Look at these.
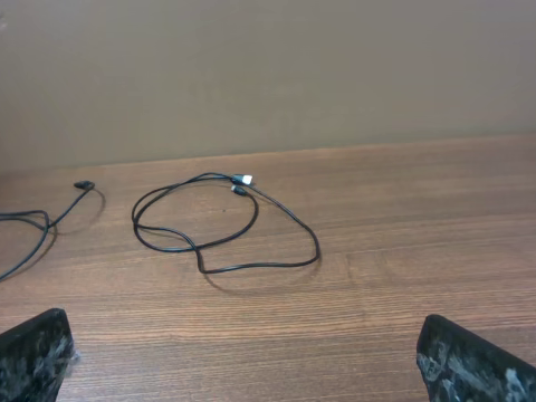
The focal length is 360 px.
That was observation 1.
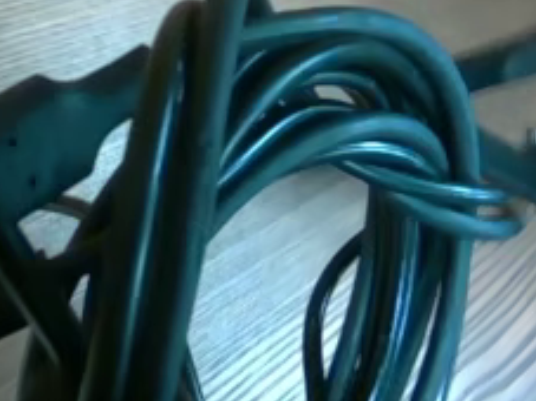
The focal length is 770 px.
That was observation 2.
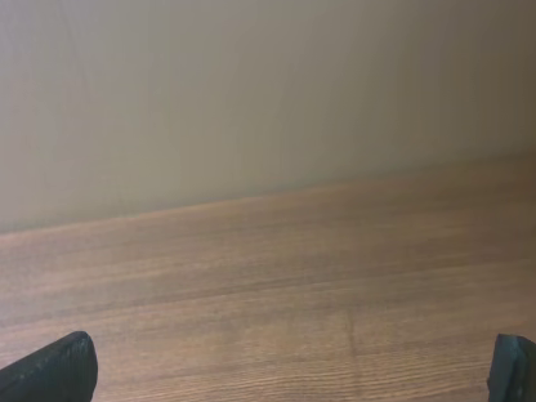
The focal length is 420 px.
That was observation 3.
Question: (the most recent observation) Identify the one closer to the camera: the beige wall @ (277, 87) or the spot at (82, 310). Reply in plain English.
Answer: The spot at (82, 310).

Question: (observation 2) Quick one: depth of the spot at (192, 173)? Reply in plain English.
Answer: It's about 8.2 cm away.

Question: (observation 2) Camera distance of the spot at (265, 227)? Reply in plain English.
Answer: Roughly 37.1 cm.

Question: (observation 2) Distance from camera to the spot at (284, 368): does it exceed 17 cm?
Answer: yes

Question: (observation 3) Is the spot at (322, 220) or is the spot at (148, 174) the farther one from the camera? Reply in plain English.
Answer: The spot at (148, 174), I'd say.

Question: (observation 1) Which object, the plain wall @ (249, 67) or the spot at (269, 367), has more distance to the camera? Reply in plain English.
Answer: The plain wall @ (249, 67), by depth.

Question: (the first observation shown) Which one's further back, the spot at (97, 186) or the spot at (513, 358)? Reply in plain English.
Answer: The spot at (97, 186) sits farther back.

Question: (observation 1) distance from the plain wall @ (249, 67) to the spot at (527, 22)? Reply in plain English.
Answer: Estimated: 42.1 cm.

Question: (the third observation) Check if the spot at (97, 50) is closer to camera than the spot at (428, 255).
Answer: no

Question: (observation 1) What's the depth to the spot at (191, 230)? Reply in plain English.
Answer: Roughly 43.7 cm.

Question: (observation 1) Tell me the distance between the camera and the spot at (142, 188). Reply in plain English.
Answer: Roughly 53.8 cm.

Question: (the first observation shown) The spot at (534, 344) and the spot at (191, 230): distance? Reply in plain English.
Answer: They're about 34.1 cm apart.

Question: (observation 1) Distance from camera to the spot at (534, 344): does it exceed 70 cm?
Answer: no

